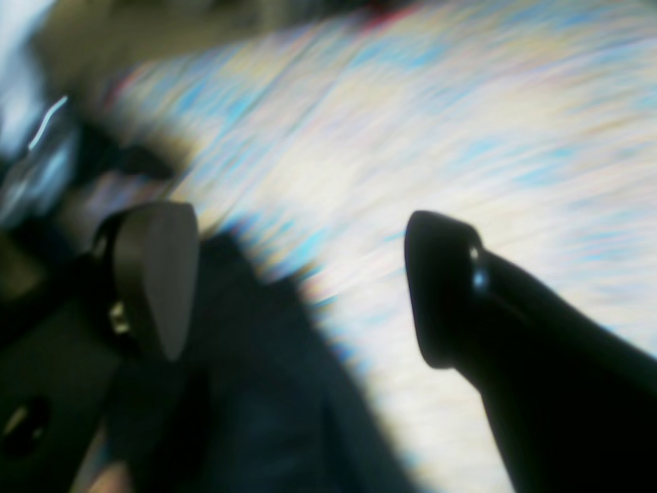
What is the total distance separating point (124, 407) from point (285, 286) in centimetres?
14.7

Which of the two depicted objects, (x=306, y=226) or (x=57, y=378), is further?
(x=306, y=226)

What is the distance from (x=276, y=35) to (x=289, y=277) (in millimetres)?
445

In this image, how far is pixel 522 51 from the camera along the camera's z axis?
546 mm

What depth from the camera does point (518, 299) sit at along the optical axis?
69mm

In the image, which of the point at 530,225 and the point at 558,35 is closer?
the point at 530,225

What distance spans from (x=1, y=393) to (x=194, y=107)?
481 millimetres

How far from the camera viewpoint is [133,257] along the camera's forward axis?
7.2cm

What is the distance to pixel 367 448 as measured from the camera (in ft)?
0.806

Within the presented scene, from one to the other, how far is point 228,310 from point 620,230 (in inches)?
13.87

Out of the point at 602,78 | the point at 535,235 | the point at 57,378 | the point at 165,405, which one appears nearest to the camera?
the point at 57,378

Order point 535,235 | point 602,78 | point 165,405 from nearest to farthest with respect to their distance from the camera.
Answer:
point 165,405 < point 535,235 < point 602,78

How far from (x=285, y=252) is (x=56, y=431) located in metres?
0.278

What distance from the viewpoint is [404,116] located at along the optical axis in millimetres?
457

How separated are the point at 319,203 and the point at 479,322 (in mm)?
306

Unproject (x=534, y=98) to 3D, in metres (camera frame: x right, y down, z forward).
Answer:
(0.248, -0.179, 0.478)

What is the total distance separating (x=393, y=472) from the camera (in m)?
0.238

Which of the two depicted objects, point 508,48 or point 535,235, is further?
point 508,48

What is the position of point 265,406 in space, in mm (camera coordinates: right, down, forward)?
(-45, 111, 258)

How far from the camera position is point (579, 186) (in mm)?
390

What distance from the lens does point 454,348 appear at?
0.082m

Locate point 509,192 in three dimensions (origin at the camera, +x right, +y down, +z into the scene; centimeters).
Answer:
(17.5, -5.3, 38.4)

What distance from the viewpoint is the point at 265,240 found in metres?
0.345
